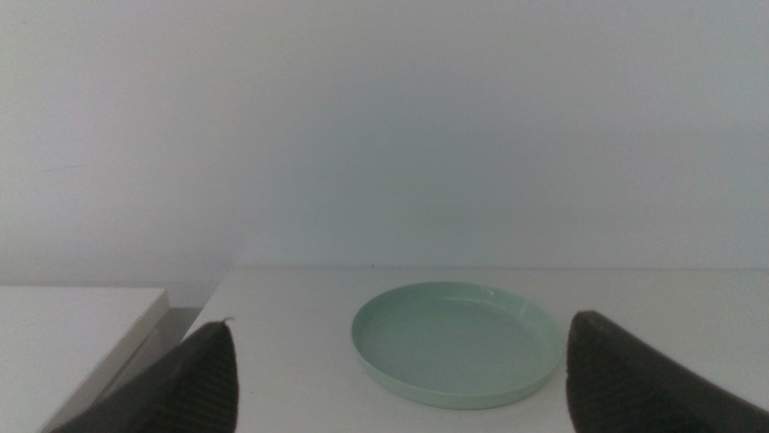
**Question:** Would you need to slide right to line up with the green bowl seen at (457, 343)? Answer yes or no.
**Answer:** yes

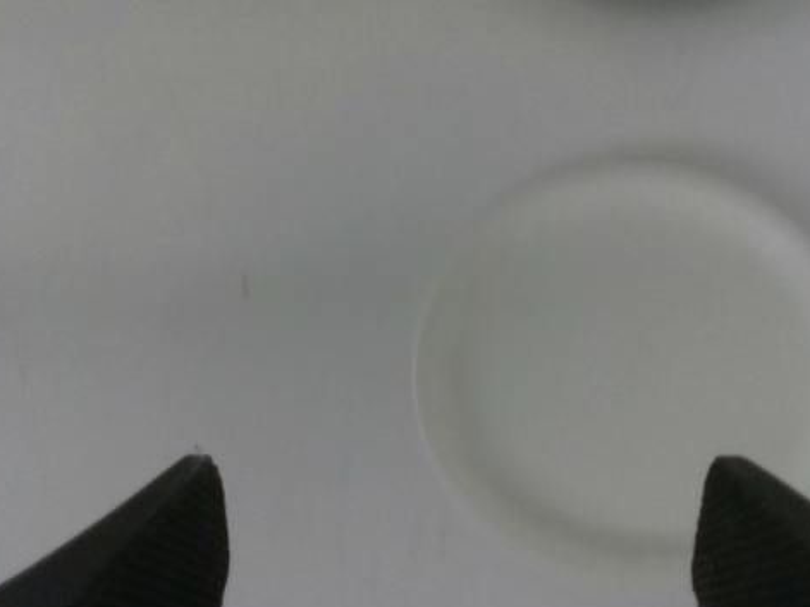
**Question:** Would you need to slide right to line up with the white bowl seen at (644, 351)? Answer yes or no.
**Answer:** yes

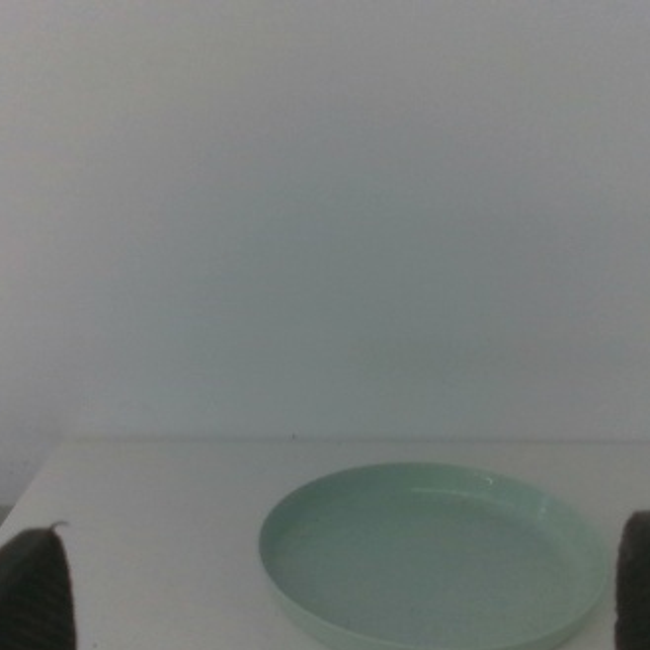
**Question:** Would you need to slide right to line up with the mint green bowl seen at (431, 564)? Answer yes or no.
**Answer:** yes

